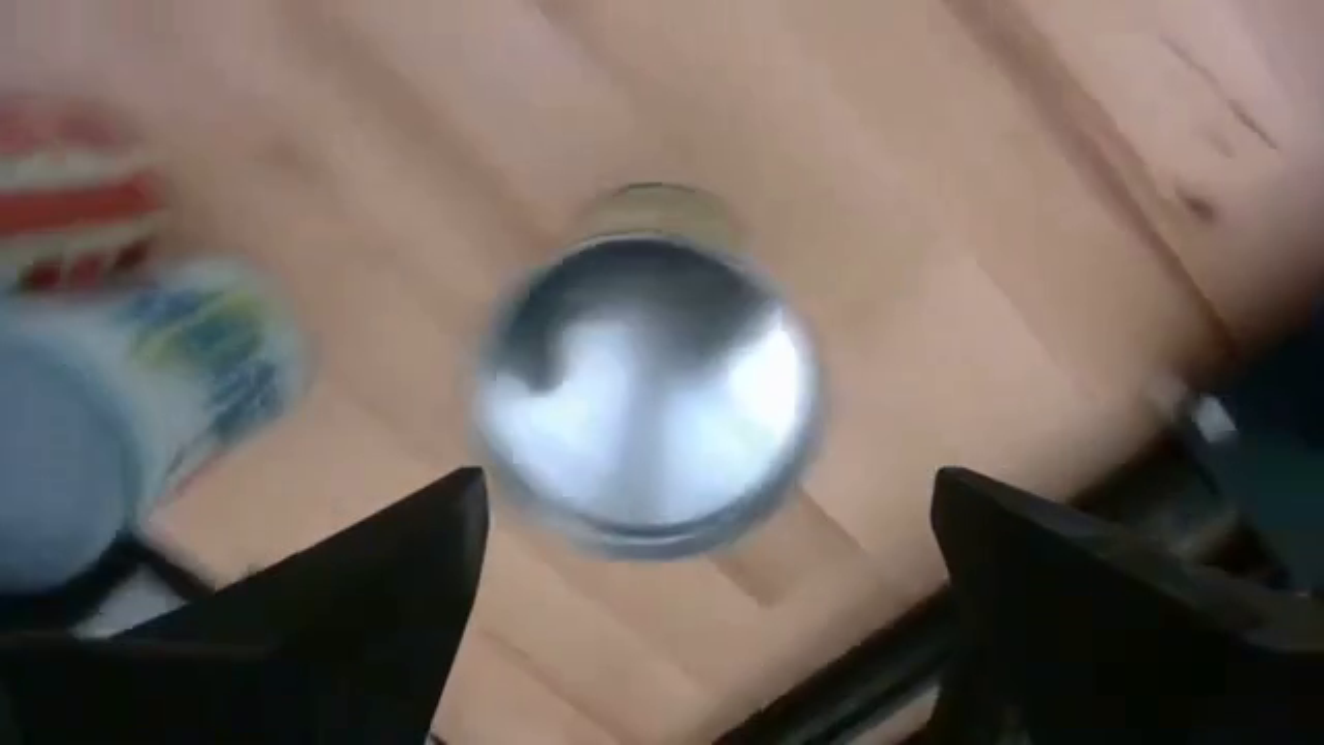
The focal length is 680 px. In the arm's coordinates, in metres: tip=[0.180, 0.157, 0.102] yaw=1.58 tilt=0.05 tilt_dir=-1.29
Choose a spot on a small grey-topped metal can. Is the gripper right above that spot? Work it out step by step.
Small grey-topped metal can: at (650, 385)
Going straight down, the gripper lands at: (715, 422)
Error right in the image ≈ -0.013 m
Error up in the image ≈ 0.008 m
Image right, in the arm's axes = (cos(yaw), sin(yaw)) = (cos(1.58), sin(1.58)) = (-0.009, 1.000)
Image up, in the arm's axes = (-sin(yaw), cos(yaw)) = (-1.000, -0.009)
Move = error right × image right + error up × image up = -0.013 × (-0.009, 1.000) + 0.008 × (-1.000, -0.009) = (-0.008, -0.013) m
Goal = tip + move = (0.180, 0.157) + (-0.008, -0.013) = (0.172, 0.144) m
Length of the move = √((-0.008)² + (-0.013)²) = 0.015 m
Lined up (within 0.02 m)? 0.015 < 0.02, so yes
